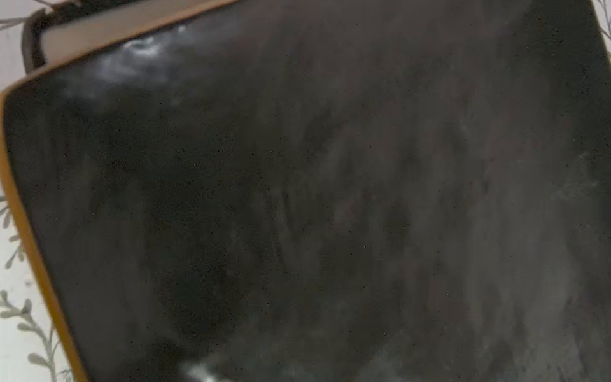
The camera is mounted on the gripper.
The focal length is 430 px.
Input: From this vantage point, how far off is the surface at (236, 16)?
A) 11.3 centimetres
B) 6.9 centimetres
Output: A) 11.3 centimetres
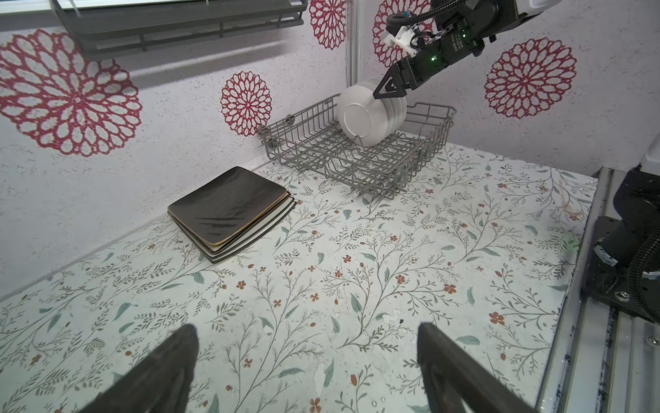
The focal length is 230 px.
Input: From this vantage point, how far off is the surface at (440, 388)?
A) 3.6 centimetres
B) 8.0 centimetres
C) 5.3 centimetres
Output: B) 8.0 centimetres
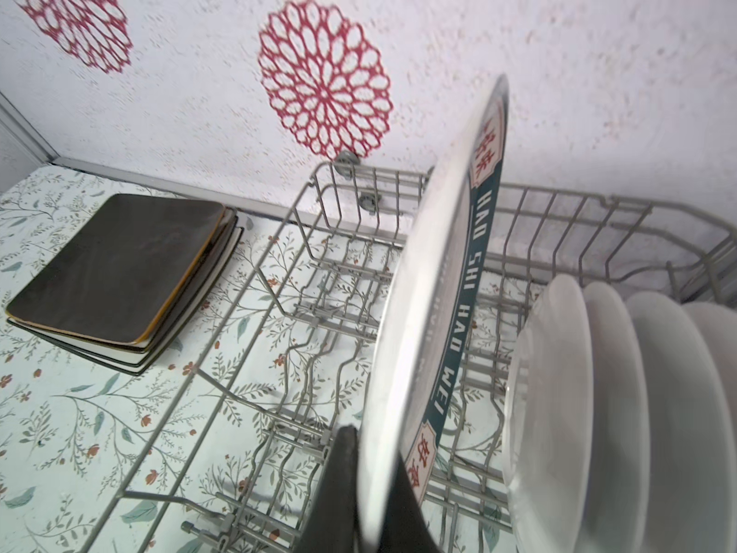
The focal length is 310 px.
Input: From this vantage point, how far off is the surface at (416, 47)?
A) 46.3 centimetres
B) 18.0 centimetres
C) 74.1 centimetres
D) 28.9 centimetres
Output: D) 28.9 centimetres
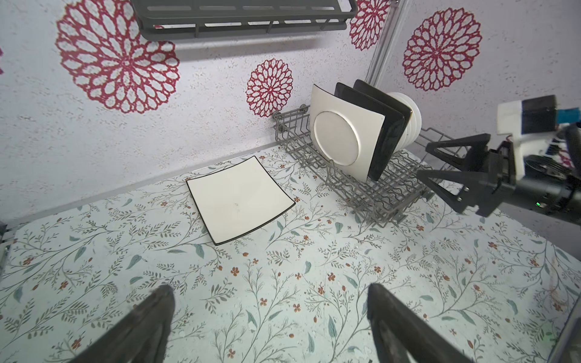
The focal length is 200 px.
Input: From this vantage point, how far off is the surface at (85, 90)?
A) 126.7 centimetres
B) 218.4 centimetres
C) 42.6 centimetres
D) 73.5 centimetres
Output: C) 42.6 centimetres
